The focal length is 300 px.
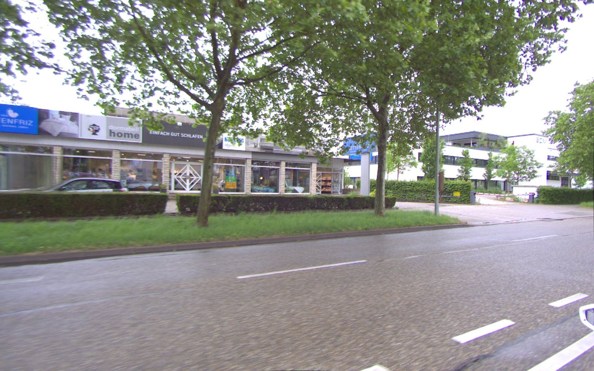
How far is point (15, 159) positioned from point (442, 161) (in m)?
48.9

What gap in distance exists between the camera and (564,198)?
108 feet

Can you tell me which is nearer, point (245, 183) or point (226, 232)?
point (226, 232)

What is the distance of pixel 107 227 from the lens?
8.46m

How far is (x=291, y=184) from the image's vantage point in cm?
2687

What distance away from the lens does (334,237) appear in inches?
395

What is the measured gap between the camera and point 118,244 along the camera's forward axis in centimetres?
746

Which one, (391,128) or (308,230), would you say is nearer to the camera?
(308,230)

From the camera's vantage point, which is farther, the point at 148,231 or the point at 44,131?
the point at 44,131

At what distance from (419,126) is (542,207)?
15.5 meters

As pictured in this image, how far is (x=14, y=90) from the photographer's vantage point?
69.5 ft

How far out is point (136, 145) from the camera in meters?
20.1

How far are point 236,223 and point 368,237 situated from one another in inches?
169

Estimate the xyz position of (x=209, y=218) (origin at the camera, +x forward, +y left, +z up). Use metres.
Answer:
(10.88, 3.21, -1.07)

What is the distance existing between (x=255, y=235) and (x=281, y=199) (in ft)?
23.4

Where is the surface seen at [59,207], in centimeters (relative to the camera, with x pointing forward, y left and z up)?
(1167, 918, -73)

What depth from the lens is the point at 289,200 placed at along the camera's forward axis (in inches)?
645

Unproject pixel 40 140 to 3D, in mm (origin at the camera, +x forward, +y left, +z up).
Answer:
(17731, 15061, 2656)

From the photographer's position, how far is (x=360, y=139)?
17.7m

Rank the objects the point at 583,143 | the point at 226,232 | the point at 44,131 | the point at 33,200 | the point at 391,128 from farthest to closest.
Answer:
the point at 583,143
the point at 44,131
the point at 391,128
the point at 33,200
the point at 226,232

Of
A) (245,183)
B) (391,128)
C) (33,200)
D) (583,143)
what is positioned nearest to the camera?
(33,200)

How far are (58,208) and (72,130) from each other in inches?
352

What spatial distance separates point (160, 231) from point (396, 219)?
8706mm
